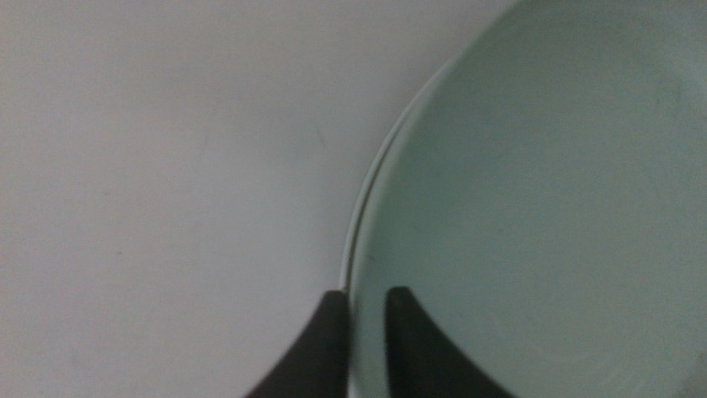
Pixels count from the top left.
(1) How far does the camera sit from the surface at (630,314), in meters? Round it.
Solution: Its depth is about 0.18 m.
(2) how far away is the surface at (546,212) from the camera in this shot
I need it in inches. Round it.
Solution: It's roughly 7 in from the lens.
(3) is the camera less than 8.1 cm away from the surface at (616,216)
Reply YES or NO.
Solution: NO.
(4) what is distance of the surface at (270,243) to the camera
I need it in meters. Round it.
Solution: About 0.17 m.
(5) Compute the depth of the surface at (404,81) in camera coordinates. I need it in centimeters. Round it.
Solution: The camera is 17 cm from the surface at (404,81).
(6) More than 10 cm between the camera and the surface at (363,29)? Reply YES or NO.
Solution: YES.
